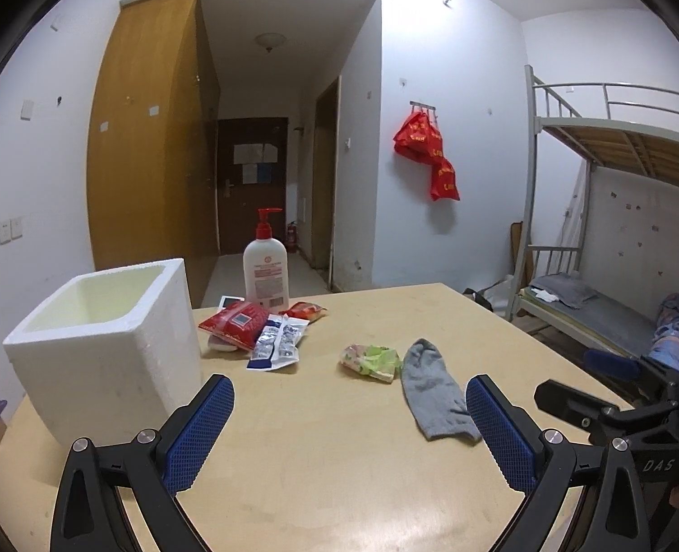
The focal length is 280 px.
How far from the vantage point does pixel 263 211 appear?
46.0 cm

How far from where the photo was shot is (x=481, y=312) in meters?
0.544

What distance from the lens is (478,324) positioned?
1.615 feet

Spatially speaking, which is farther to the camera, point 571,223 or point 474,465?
point 571,223

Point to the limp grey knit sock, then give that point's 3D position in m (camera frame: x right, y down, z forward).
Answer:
[431,394], at (0.113, 0.145, 0.307)

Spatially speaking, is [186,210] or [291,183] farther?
[291,183]

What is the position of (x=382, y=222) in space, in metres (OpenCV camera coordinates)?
(0.272, -0.338, 1.725)

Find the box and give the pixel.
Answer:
(99, 338)

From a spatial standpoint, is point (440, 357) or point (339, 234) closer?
point (440, 357)

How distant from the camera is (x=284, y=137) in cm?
371.1

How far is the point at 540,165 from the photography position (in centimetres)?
177.3

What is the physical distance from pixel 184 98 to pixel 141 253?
1133mm

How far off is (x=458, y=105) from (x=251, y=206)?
313.5 centimetres

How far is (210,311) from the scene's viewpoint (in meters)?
0.527

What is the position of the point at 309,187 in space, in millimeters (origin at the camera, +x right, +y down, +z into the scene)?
(-368, -1066, 3240)

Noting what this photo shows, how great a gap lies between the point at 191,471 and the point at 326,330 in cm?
41.4

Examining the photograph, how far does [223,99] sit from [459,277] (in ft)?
12.780

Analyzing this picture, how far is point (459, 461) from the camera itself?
0.693 ft

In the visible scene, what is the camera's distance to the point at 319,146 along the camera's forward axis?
112.11 inches
